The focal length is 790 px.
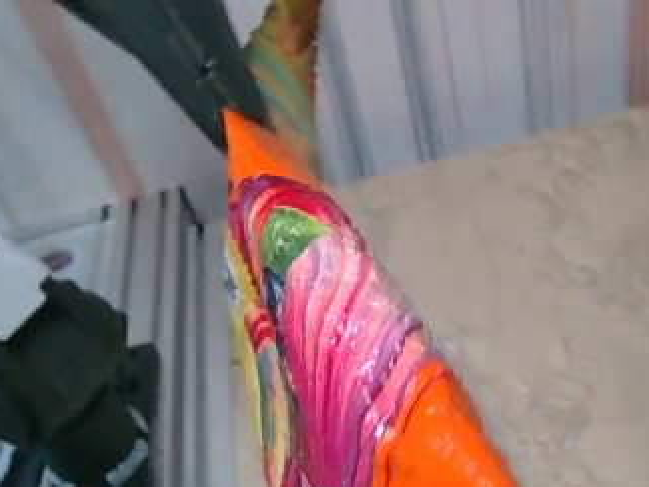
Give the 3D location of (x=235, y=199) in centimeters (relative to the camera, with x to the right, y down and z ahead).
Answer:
(-1.3, -0.6, 11.6)

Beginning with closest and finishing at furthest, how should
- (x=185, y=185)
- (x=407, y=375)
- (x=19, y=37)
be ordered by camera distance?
(x=407, y=375)
(x=19, y=37)
(x=185, y=185)

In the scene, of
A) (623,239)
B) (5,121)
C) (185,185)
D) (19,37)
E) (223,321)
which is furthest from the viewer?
(185,185)

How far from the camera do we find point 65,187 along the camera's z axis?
0.798 metres

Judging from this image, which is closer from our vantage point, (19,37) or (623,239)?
(623,239)

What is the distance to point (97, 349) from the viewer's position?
1.578 feet

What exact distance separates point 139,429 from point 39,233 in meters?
0.330

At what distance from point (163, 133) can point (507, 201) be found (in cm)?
33.2

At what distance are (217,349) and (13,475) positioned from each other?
0.551 feet

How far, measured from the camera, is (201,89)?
0.127 metres

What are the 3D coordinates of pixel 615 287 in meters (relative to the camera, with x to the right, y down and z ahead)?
(0.214, 0.032, 0.560)

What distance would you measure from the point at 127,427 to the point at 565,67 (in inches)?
20.72

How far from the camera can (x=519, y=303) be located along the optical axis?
0.572 m

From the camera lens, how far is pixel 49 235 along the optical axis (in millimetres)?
798

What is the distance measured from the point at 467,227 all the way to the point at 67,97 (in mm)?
378

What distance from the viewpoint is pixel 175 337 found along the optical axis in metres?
0.641

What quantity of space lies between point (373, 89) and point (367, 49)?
0.132 feet

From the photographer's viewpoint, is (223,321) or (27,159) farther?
(27,159)

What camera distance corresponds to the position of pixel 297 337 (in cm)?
9.5

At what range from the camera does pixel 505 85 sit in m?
0.772

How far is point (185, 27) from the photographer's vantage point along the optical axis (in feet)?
0.416

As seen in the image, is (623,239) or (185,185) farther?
(185,185)

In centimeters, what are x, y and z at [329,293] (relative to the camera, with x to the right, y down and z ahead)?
(0.1, 0.6, 9.3)
